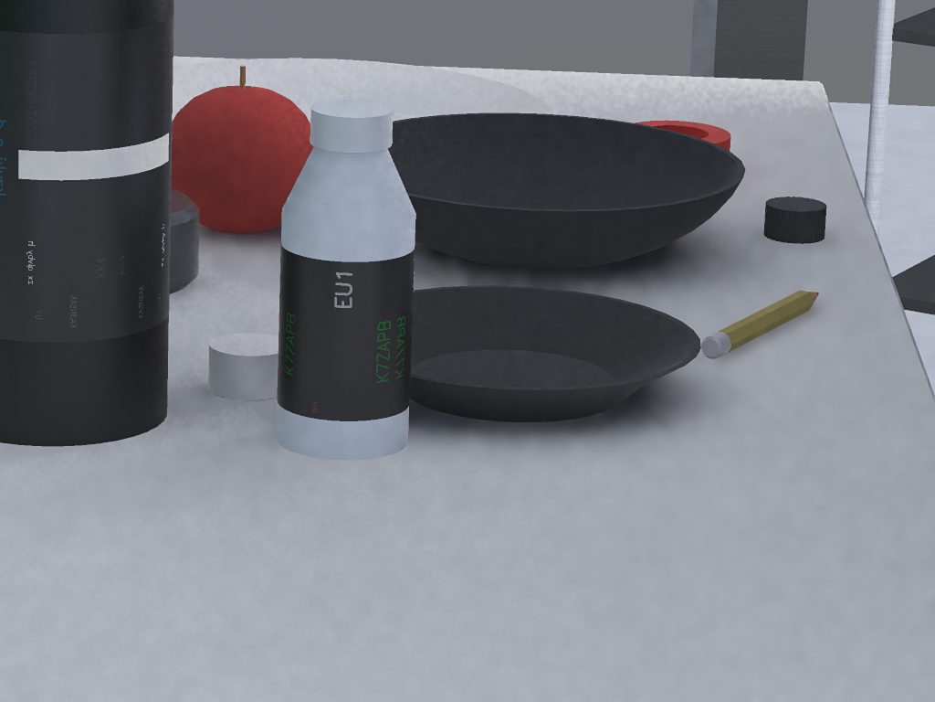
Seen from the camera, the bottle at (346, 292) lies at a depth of 140 centimeters.
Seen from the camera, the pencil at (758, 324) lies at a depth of 159 centimeters.
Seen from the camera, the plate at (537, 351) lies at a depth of 155 centimeters.
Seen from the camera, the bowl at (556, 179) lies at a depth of 179 centimeters.
